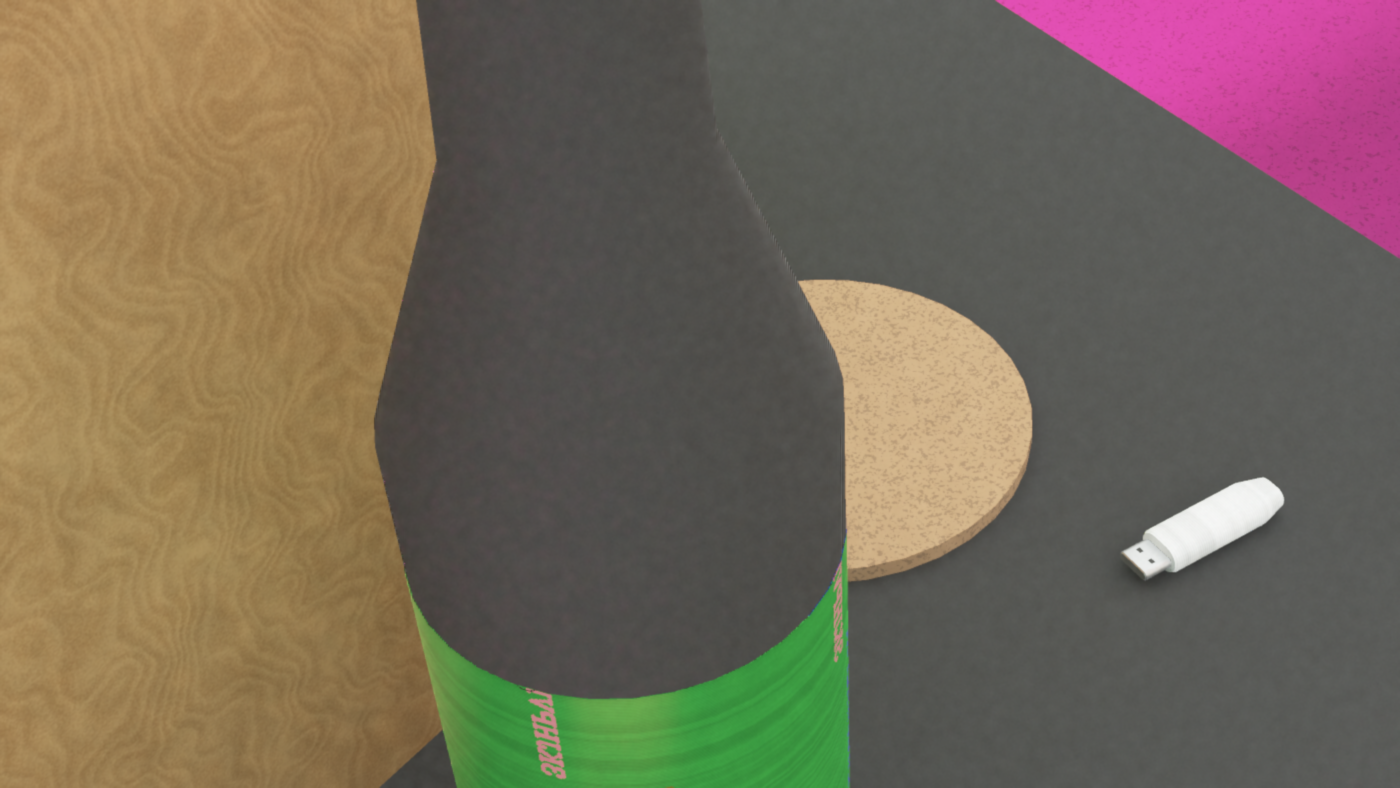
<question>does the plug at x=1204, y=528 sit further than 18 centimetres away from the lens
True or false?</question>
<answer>true</answer>
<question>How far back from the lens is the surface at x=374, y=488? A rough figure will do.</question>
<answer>33 centimetres</answer>
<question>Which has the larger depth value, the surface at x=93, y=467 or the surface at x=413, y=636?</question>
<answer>the surface at x=413, y=636</answer>
